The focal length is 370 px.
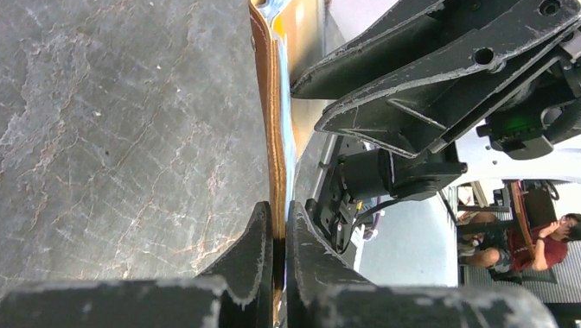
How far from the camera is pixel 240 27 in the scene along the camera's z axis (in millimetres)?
406

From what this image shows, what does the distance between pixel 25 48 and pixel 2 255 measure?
0.398ft

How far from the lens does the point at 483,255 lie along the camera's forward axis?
3223 millimetres

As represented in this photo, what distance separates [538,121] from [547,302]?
4.029 m

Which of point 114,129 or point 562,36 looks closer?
point 562,36

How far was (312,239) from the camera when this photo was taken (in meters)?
0.103

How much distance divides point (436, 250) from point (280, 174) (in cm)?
79.8

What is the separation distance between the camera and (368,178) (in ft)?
1.544

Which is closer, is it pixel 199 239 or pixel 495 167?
pixel 199 239

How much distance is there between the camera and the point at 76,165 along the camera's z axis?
0.230 metres

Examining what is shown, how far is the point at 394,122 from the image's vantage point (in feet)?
0.654

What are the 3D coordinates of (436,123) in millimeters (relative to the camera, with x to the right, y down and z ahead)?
(78, -22, 201)

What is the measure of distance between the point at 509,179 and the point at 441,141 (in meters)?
0.289

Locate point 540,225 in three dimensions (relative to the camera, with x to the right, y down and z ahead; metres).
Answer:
(2.088, 0.516, 3.117)

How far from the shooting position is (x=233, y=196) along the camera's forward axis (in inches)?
13.33

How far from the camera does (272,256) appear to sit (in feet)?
0.298

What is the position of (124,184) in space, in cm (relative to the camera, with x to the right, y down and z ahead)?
(-11.4, 1.4, 25.3)

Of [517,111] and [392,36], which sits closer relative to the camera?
[392,36]

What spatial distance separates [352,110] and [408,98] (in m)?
0.037

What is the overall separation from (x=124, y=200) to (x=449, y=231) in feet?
2.852

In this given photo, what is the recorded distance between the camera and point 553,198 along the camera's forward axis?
3216mm

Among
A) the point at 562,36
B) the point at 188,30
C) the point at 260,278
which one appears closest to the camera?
the point at 260,278

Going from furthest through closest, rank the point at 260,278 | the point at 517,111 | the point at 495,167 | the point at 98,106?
the point at 495,167, the point at 517,111, the point at 98,106, the point at 260,278
